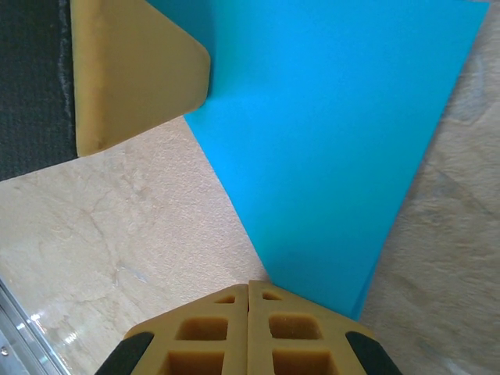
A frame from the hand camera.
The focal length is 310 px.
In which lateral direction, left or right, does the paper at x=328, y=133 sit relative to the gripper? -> right
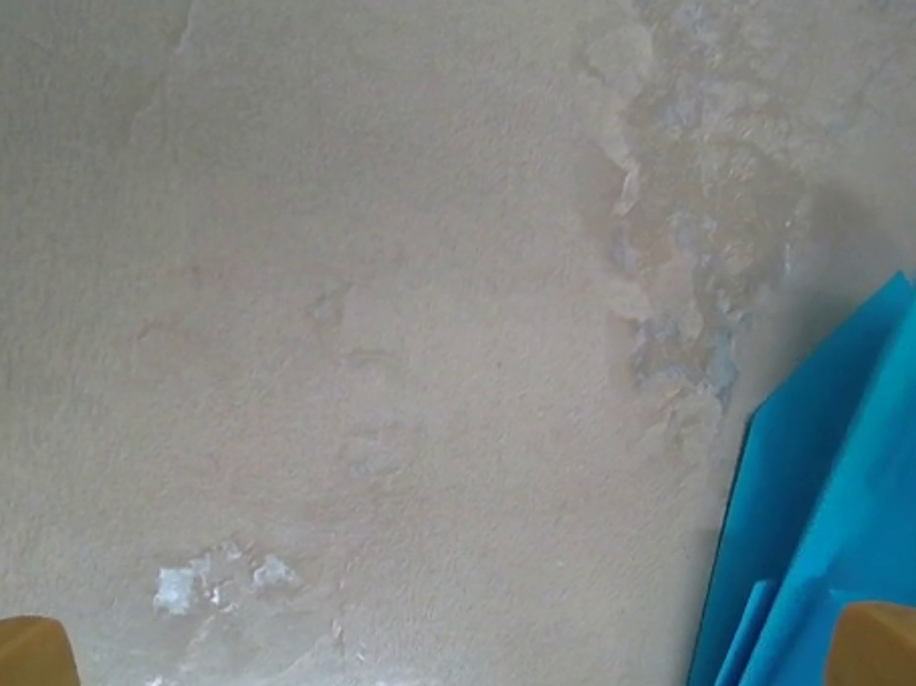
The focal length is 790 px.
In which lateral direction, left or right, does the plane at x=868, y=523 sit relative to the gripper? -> right
